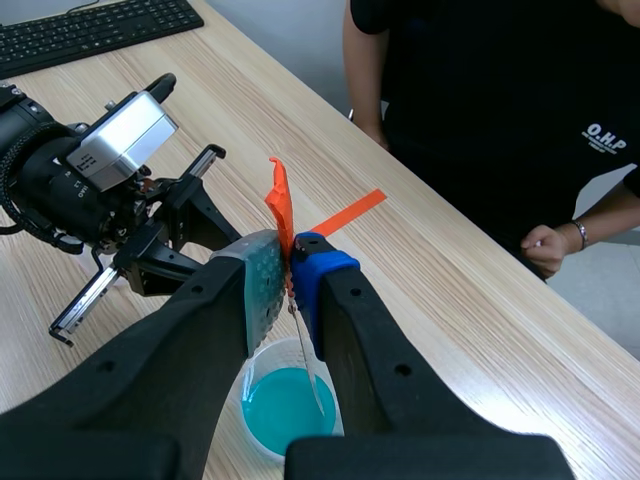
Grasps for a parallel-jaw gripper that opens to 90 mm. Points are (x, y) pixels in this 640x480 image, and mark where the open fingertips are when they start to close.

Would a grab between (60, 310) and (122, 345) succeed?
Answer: Yes

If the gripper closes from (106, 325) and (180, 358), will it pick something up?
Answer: No

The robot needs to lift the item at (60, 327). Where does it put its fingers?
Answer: [[62, 305], [132, 337]]

